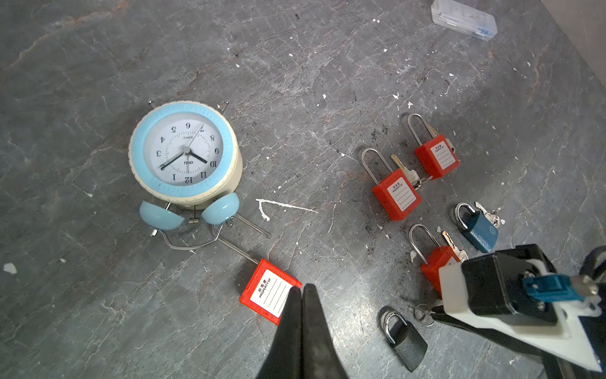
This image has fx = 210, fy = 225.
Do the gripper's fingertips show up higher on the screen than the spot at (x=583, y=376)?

Yes.

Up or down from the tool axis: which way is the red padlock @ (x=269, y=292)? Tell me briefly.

It's down in the gripper's frame.

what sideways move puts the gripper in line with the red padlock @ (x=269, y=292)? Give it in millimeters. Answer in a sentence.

Taken left-right from the claw, the red padlock @ (x=269, y=292) is located 28 mm to the left.

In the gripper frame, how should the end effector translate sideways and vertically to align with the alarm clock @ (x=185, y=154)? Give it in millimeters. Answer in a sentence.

It's 96 mm to the left and 25 mm up in the gripper's frame.

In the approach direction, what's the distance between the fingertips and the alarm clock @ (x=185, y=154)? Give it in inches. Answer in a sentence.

In the gripper's forward direction, the gap from the tips to the alarm clock @ (x=185, y=154) measures 4.2 in.

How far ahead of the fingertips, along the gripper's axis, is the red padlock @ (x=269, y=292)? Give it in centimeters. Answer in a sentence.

In the gripper's forward direction, the gap from the tips to the red padlock @ (x=269, y=292) measures 6.7 cm.

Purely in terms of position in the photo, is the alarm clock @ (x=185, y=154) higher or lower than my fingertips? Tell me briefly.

The alarm clock @ (x=185, y=154) is higher in the photo.

